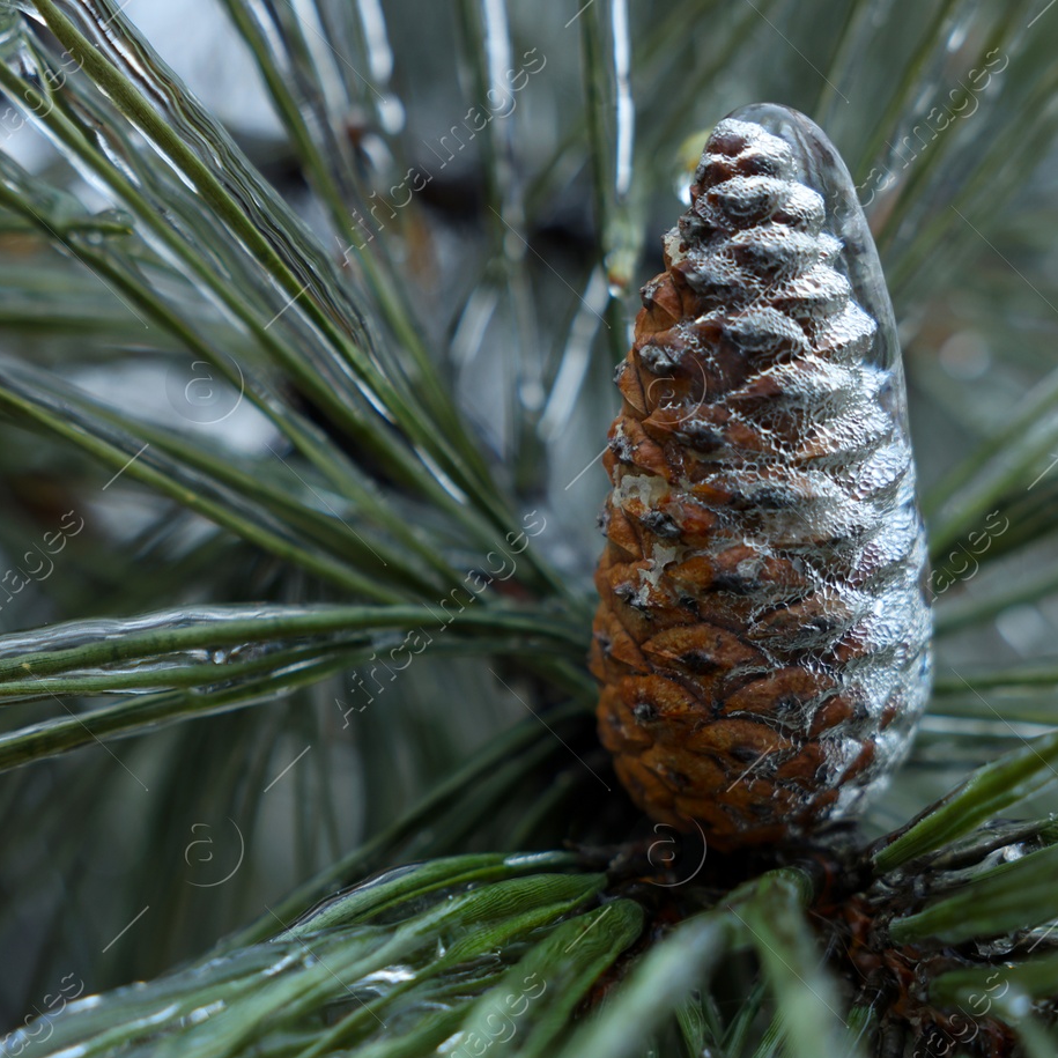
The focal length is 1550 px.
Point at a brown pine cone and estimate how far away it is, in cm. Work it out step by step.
Position in the image: (764, 509)
Opposite edges: (753, 842), (775, 110)
Size in the image = sqrt((775 - 753)^2 + (842 - 110)^2) = 732 px
Real size ≈ 6.3 cm
Depth = focal length * real size / size in the image = 1550 * 6.3 / 732 = 13.3 cm
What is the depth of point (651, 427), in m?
0.132
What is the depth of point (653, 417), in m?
0.132
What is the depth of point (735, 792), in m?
0.140
